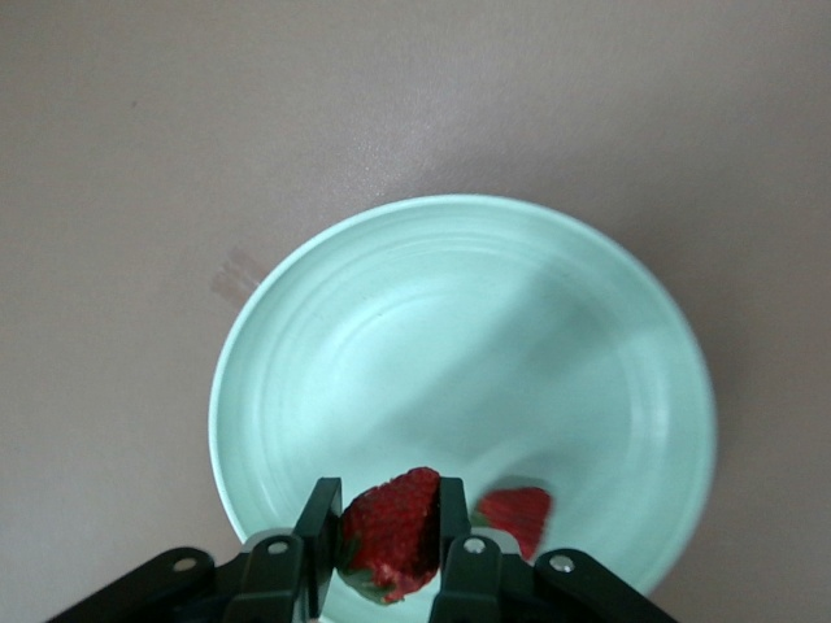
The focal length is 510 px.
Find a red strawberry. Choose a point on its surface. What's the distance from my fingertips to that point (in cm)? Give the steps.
Where the fingertips would meet: pixel (387, 507), depth ≈ 16.4 cm
Red strawberry: pixel (517, 512), depth ≈ 20.6 cm
Ahead = object depth − fingertip depth = 20.6 − 16.4 = 4.2 cm
Right of the fingertips ≈ 5.1 cm
Down from the fingertips ≈ 1.8 cm
Total distance = √(ahead² + right² + down²) = √(4.2² + 5.1² + 1.8²) = 6.8 cm
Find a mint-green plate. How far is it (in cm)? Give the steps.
Pixel: (469, 336)
Edge pixels: (224, 349), (713, 413)
Size in the image = √((713 − 224)² + (413 − 349)²) = 493 px
True size ≈ 18.6 cm
Depth = focal length × true size ÷ size in the image = 510 × 18.6 ÷ 493 = 19.2 cm
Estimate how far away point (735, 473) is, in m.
0.216
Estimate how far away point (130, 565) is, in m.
0.246
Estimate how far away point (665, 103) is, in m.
0.192
